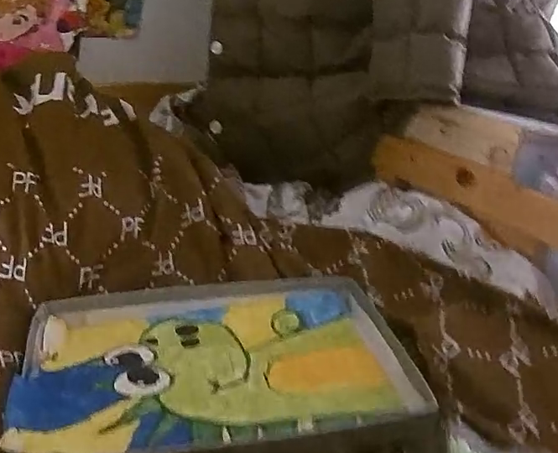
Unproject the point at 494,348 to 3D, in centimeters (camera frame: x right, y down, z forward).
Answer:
(21.4, 11.9, 59.0)

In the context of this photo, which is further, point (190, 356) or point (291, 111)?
point (291, 111)

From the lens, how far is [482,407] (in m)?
0.549

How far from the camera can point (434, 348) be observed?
60.0 centimetres

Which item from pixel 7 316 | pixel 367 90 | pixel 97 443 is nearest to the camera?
pixel 97 443

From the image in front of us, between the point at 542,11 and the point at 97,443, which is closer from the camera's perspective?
the point at 97,443

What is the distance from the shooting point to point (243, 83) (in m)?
1.026

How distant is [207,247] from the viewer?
0.765 meters

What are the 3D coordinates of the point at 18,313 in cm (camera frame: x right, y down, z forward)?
(-28.1, 7.8, 62.8)

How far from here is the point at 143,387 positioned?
584 millimetres

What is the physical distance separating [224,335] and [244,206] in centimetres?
20.0

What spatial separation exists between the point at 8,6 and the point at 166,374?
845mm

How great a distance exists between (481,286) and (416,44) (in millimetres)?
370

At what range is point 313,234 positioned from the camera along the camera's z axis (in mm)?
823

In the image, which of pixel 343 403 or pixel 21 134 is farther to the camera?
pixel 21 134

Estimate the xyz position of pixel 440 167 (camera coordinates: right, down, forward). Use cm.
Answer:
(22.6, -8.9, 88.0)

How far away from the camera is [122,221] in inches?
29.11

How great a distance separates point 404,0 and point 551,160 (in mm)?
310

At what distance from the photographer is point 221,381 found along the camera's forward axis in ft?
1.961

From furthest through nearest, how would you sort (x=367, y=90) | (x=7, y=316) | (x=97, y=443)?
(x=367, y=90), (x=7, y=316), (x=97, y=443)

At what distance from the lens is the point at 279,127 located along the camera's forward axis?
98.5 cm

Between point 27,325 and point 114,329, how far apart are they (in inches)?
3.92

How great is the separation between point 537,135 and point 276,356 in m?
0.471
